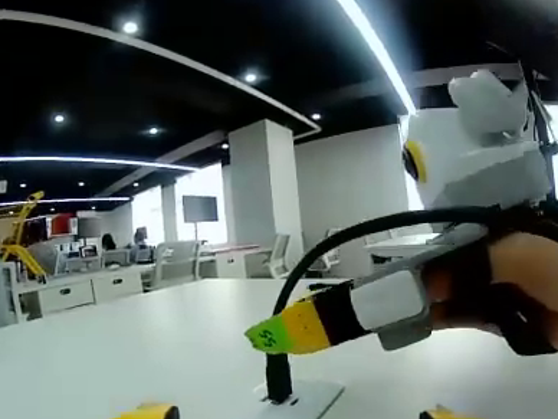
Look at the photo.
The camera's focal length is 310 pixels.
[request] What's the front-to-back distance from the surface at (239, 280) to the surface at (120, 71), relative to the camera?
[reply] Approx. 1.98 m.
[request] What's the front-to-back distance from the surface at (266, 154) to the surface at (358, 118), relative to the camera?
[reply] Approx. 0.68 m.
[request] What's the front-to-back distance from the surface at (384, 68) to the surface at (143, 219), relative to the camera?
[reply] Approx. 3.49 m.
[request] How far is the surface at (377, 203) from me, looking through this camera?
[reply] Approx. 4.80 m.
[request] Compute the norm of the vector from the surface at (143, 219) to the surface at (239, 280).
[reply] Approx. 6.25 m.
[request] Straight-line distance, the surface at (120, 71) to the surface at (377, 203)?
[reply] Approx. 4.16 m.
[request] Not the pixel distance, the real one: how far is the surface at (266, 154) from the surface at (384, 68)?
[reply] Approx. 2.02 m.
